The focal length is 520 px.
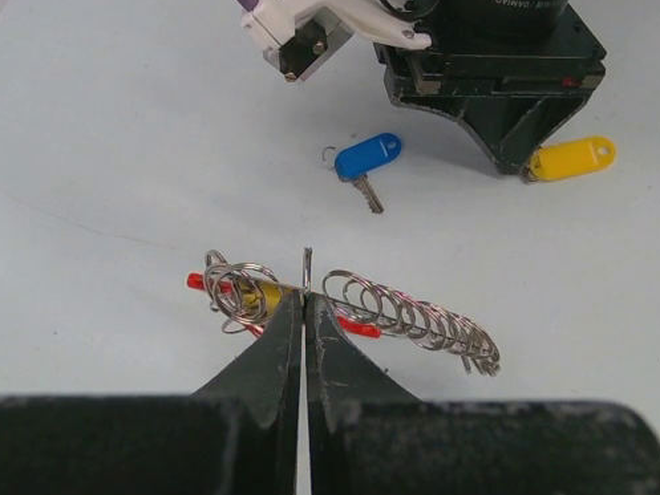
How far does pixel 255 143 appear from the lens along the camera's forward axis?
15.78 inches

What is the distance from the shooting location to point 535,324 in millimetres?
309

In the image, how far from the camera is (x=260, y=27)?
0.226 meters

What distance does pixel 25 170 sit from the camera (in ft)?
1.550

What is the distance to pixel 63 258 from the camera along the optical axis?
0.433 metres

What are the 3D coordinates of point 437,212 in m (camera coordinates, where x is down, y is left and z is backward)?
(-0.023, -0.070, -0.344)

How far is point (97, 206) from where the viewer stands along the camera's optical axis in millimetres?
435

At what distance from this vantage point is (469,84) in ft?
0.800

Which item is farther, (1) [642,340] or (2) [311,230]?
(2) [311,230]

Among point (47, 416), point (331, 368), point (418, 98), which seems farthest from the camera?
point (418, 98)

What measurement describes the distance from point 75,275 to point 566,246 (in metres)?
0.372

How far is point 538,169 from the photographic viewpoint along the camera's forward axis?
12.68 inches

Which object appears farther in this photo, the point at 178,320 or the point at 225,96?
the point at 225,96

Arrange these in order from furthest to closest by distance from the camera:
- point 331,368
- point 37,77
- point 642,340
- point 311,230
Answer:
point 37,77, point 311,230, point 642,340, point 331,368

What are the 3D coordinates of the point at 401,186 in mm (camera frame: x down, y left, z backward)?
(-42, -49, -356)

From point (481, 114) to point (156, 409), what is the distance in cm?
27.7

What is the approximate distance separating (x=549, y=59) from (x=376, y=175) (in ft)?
0.491

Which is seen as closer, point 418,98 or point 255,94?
point 418,98

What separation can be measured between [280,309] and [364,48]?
31.2 cm

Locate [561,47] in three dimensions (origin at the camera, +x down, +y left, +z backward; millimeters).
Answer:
(-91, -105, -237)

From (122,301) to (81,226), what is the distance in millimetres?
85

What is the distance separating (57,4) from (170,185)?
10.48 inches

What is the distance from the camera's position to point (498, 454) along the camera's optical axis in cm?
3.3
